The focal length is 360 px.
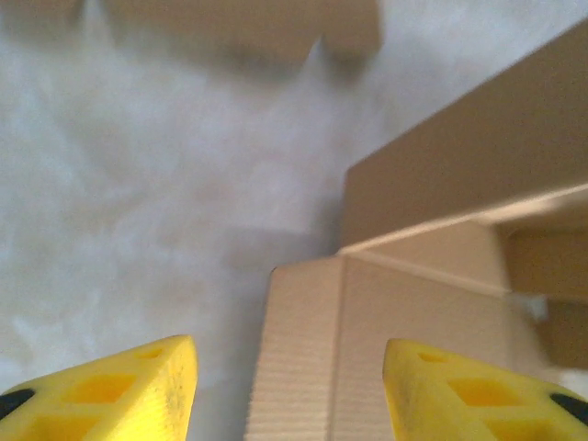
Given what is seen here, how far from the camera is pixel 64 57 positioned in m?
0.21

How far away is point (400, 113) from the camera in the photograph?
0.902ft

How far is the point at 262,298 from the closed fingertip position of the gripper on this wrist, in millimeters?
112

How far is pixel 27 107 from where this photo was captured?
0.19 m

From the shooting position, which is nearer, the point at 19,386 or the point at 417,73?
the point at 19,386

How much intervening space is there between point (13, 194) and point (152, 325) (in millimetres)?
96

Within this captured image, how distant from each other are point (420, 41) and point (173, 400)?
32.8 centimetres

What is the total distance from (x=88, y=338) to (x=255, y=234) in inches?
3.94

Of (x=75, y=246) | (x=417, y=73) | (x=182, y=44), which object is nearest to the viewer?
(x=75, y=246)

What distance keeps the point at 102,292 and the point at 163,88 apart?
125 millimetres

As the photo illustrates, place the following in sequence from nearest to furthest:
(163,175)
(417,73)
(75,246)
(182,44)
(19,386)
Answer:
(19,386)
(75,246)
(163,175)
(182,44)
(417,73)

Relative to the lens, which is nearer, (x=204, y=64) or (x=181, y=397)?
(x=181, y=397)

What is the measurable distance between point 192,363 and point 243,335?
0.11 metres

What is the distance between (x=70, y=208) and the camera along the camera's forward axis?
18.6 centimetres

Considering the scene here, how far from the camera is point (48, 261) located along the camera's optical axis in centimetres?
17.6

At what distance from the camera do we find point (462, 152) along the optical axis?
0.14m

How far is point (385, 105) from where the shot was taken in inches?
10.72

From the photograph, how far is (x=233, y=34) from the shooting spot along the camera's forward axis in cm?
23.2

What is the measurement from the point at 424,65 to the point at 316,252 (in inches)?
7.58

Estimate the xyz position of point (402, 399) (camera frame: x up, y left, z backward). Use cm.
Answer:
(-3.9, -2.6, -8.0)

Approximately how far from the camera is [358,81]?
0.27 metres

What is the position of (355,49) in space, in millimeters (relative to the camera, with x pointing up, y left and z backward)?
(130, -50, -267)

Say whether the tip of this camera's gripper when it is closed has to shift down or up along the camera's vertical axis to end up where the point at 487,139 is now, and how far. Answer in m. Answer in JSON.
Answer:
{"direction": "up", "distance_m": 0.064}

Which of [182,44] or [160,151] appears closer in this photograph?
[160,151]

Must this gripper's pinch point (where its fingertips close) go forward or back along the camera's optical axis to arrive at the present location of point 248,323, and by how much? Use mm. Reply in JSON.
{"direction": "forward", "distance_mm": 104}

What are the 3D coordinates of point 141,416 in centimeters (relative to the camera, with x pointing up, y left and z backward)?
(-3.3, 2.5, -6.2)

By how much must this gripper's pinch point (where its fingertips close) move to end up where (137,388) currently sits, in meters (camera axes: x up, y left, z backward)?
(0.004, 0.028, 0.028)
